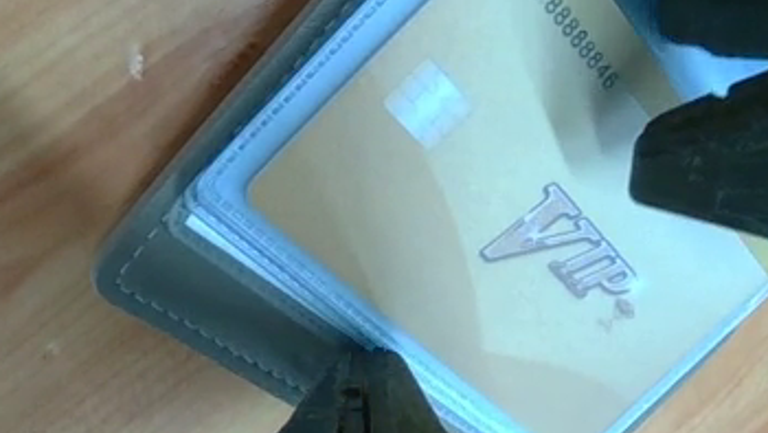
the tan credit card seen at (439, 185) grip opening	5 centimetres
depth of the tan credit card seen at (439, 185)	13 centimetres
